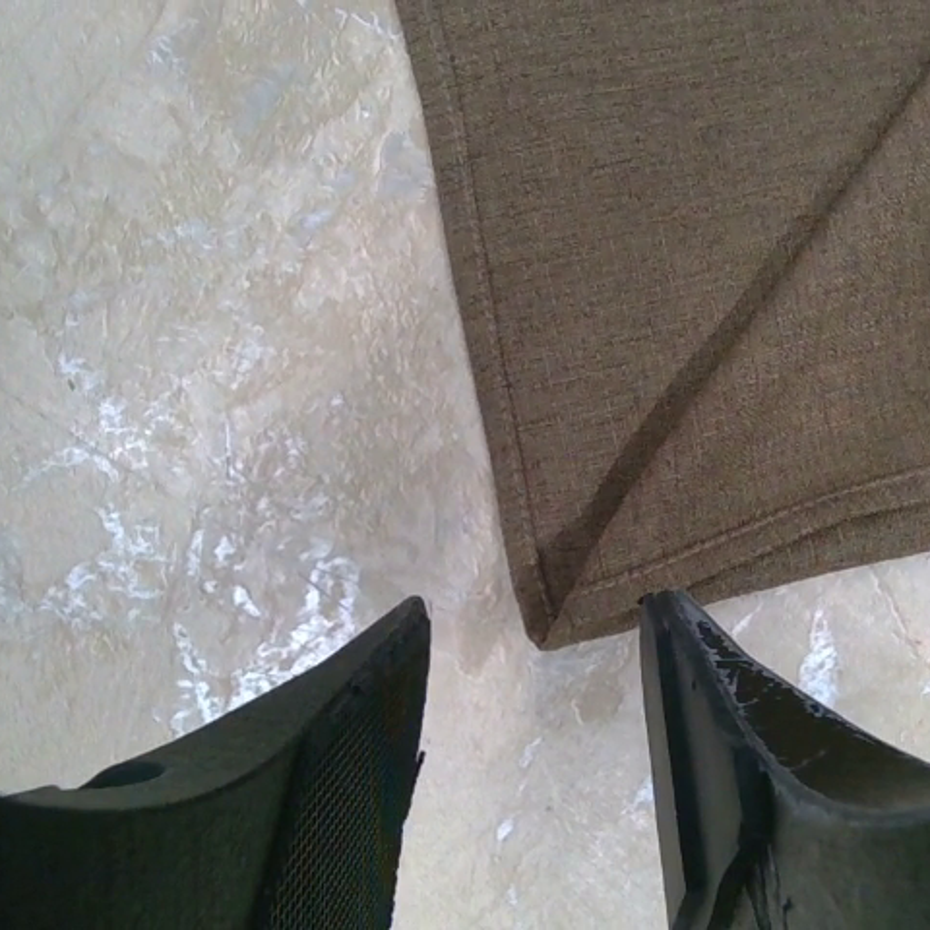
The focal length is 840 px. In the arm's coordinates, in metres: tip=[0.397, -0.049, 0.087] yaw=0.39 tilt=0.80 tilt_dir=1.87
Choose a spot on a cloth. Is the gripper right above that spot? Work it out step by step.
Cloth: pixel (867, 324)
Spot straight below the gripper: (535, 559)
Offset right in the picture ≈ 0.090 m
Offset up in the picture ≈ 0.063 m
Picture right, in the arm's axes = (cos(yaw), sin(yaw)) = (cos(0.39), sin(0.39)) = (0.925, 0.380)
Picture up, in the arm's axes = (-sin(yaw), cos(yaw)) = (-0.380, 0.925)
Move = offset right × picture right + offset up × picture up = 0.090 × (0.925, 0.380) + 0.063 × (-0.380, 0.925) = (0.059, 0.092) m
Target = tip + move = (0.397, -0.049) + (0.059, 0.092) = (0.456, 0.043) m
Length of the move = √(0.059² + 0.092²) = 0.109 m
Lined up (within 0.02 m)? 0.109 ≥ 0.02, so no
